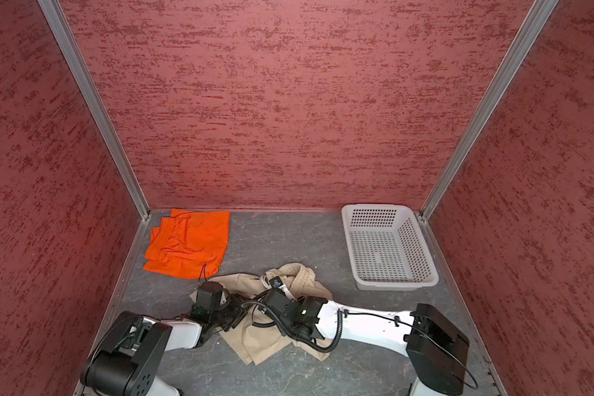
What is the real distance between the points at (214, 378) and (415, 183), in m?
1.013
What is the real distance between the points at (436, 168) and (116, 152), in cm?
116.9
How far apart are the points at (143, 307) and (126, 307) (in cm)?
5.8
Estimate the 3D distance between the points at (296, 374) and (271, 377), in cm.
7.2
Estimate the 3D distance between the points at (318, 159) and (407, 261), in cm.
48.8
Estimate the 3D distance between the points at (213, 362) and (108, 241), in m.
0.550
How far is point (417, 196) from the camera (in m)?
1.218
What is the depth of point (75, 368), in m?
0.848
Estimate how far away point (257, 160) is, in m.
1.074
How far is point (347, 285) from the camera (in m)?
1.020
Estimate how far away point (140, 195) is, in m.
1.185
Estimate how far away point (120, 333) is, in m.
0.485
